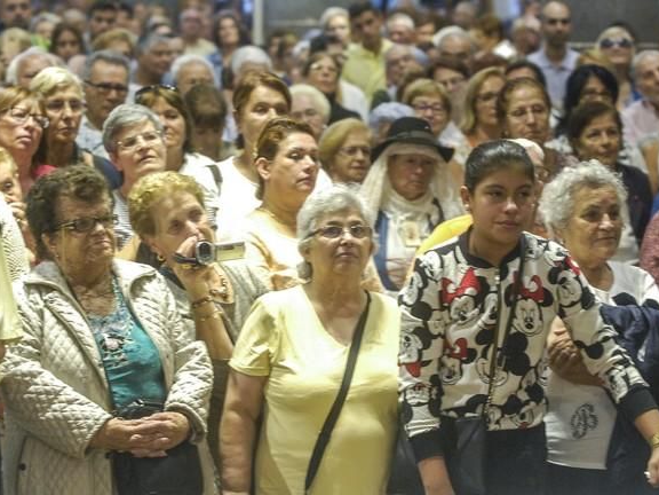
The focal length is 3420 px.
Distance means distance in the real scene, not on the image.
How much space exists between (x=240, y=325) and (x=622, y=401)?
5.48 ft

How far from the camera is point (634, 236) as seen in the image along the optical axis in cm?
1588

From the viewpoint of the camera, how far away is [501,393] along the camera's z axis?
1094cm

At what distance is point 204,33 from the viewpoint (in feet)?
92.6

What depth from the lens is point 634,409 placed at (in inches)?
440

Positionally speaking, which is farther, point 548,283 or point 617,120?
point 617,120

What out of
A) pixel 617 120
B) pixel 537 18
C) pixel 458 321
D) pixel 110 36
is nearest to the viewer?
pixel 458 321

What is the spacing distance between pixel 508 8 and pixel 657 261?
19824 millimetres

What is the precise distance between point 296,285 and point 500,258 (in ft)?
4.49

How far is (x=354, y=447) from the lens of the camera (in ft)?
36.6

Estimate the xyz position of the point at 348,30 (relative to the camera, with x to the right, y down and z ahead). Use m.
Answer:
(0.15, -1.71, 26.91)

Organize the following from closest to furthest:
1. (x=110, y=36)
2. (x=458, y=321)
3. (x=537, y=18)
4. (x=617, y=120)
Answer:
(x=458, y=321), (x=617, y=120), (x=110, y=36), (x=537, y=18)

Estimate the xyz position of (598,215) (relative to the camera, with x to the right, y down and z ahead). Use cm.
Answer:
(97, -11, 1235)

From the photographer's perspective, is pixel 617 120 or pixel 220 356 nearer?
pixel 220 356

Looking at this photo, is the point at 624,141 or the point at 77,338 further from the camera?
the point at 624,141

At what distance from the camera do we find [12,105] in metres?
14.6

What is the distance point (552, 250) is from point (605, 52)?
13.3m

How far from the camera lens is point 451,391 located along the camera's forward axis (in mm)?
10914

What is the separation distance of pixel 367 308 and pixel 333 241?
26cm

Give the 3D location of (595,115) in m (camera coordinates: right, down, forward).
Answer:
(1.27, -0.63, 16.30)

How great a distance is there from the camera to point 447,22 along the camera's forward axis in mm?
29625

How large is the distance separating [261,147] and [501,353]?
3.11m

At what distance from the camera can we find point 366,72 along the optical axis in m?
24.9
